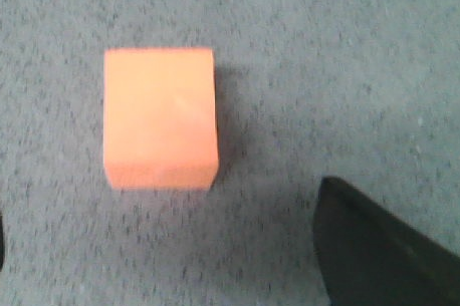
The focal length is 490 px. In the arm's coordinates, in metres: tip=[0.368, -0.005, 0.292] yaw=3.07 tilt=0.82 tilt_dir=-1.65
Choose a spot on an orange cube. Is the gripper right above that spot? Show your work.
Orange cube: at (159, 142)
Going straight down, the gripper lands at: (166, 284)
Gap right in the picture: about -0.003 m
Gap up in the picture: about 0.061 m
Picture right, in the arm's axes = (cos(yaw), sin(yaw)) = (cos(3.07), sin(3.07)) = (-0.997, 0.072)
Picture up, in the arm's axes = (-sin(yaw), cos(yaw)) = (-0.072, -0.997)
Move = gap right * picture right + gap up * picture up = -0.003 * (-0.997, 0.072) + 0.061 * (-0.072, -0.997) = (-0.001, -0.061) m
Goal = tip + move = (0.368, -0.005) + (-0.001, -0.061) = (0.367, -0.066) m
Distance to move = sqrt((-0.001)^2 + (-0.061)^2) = 0.061 m
Lined up (within 0.02 m)? 0.061 >= 0.02, so no
